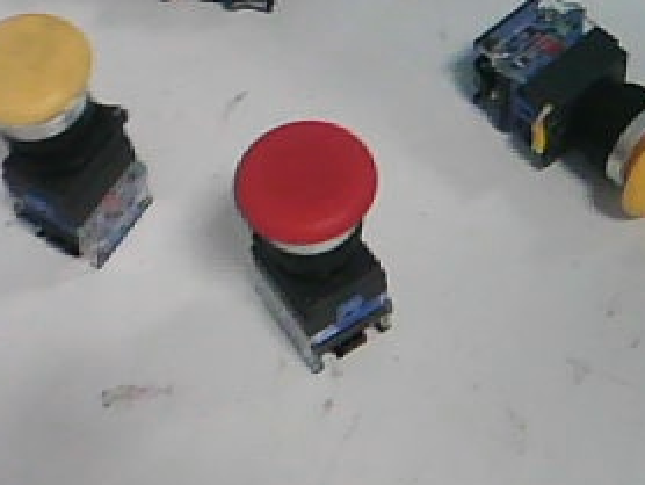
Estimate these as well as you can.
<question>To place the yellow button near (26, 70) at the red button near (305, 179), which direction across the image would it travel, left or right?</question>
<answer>Right</answer>
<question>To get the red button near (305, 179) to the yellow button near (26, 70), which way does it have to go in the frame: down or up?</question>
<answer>Up</answer>
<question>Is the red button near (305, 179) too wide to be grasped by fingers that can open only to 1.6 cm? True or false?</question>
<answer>True</answer>
